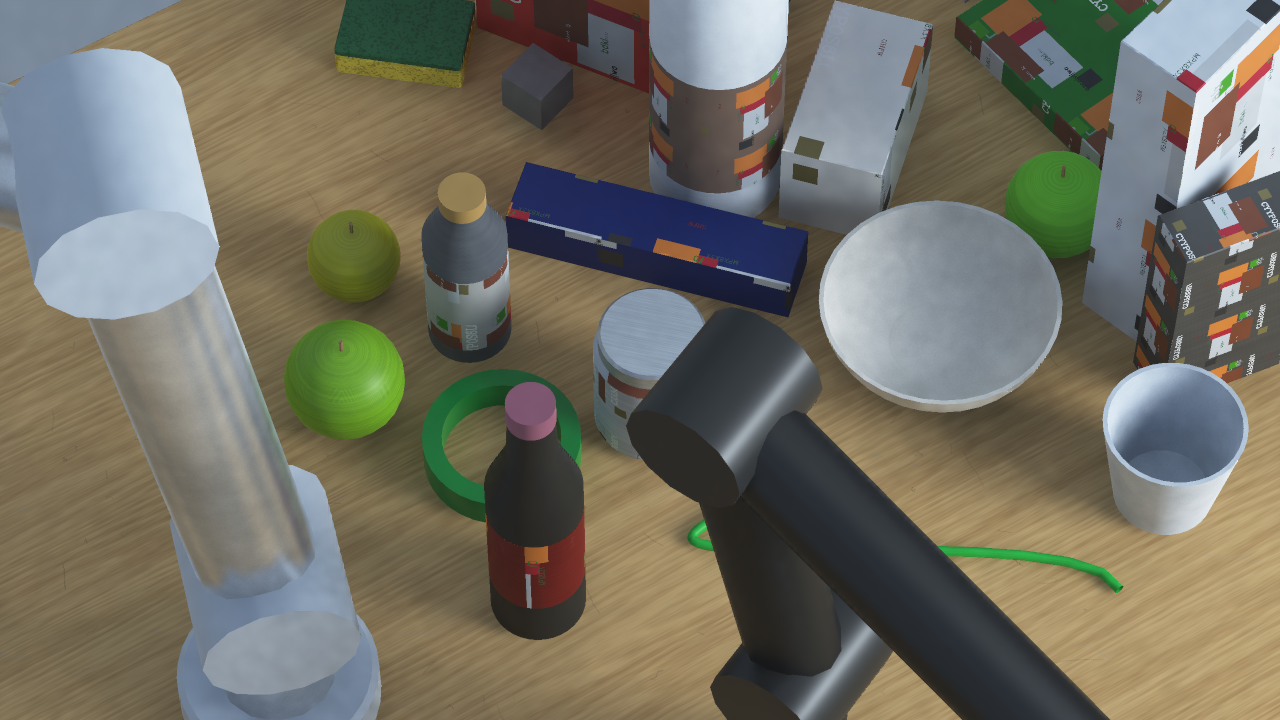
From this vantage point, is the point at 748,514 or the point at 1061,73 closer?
the point at 748,514

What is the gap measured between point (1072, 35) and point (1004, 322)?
22.6 centimetres

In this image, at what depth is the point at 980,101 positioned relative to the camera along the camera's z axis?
3.04 metres

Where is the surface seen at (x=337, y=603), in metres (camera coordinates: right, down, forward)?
(-0.176, 0.142, 2.640)

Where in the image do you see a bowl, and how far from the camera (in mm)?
(940,305), 2952 mm

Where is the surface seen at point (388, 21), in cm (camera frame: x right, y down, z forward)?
(-16.9, -22.8, 304.8)

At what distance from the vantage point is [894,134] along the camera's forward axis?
2933mm

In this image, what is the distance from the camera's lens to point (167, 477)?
8.249 ft

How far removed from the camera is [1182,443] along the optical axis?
2.88m

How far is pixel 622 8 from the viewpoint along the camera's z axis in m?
2.98

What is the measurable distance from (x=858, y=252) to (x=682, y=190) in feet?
0.41

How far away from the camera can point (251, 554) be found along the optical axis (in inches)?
101.69

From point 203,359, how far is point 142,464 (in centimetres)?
49.4

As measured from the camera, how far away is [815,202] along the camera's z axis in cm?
296.5

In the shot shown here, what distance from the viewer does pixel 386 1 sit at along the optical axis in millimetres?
3057

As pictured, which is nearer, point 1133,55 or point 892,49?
point 1133,55

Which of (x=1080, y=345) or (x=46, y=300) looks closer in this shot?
(x=46, y=300)

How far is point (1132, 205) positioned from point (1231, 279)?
78 millimetres
